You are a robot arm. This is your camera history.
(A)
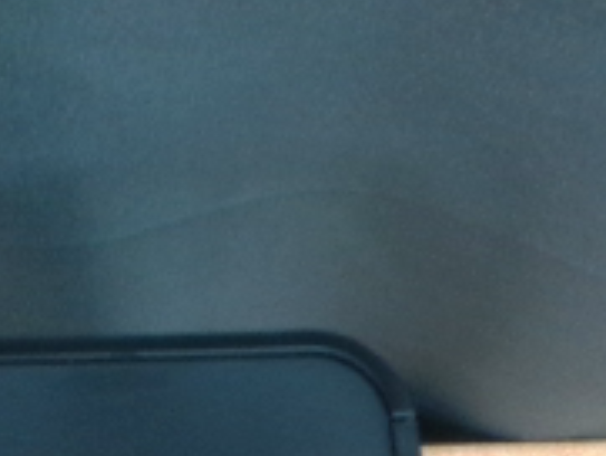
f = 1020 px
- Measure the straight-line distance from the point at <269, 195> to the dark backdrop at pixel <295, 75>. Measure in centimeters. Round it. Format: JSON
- {"value_cm": 7}
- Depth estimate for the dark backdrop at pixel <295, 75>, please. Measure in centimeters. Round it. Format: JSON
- {"value_cm": 30}
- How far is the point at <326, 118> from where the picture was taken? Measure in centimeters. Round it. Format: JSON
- {"value_cm": 32}
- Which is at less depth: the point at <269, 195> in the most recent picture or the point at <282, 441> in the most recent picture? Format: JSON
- {"value": "point at <282, 441> in the most recent picture"}
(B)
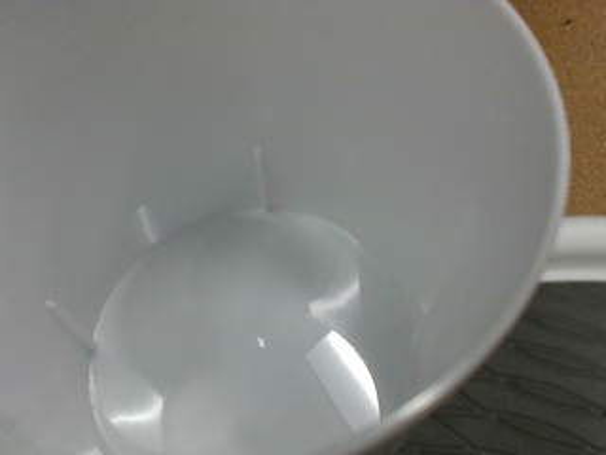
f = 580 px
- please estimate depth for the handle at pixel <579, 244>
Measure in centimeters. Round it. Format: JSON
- {"value_cm": 16}
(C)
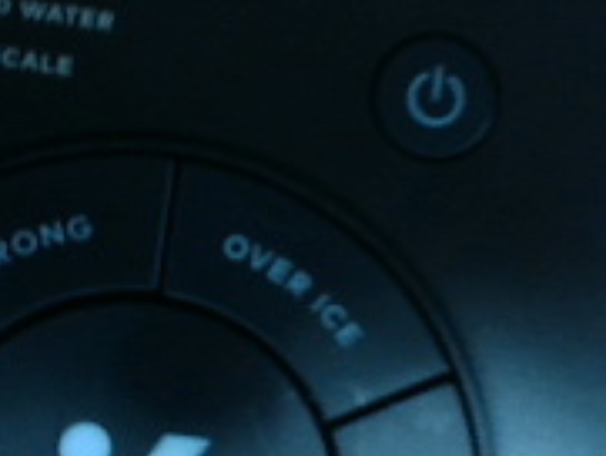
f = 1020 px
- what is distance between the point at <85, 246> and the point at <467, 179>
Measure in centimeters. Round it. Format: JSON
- {"value_cm": 4}
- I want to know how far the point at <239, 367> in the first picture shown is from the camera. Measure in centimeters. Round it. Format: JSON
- {"value_cm": 20}
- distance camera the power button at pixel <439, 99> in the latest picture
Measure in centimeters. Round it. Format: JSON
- {"value_cm": 10}
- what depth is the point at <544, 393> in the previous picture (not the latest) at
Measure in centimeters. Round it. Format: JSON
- {"value_cm": 15}
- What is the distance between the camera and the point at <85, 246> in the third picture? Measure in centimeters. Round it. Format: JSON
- {"value_cm": 10}
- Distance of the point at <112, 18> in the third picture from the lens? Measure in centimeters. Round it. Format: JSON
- {"value_cm": 10}
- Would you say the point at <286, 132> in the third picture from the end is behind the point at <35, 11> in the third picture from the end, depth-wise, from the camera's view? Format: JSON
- {"value": true}
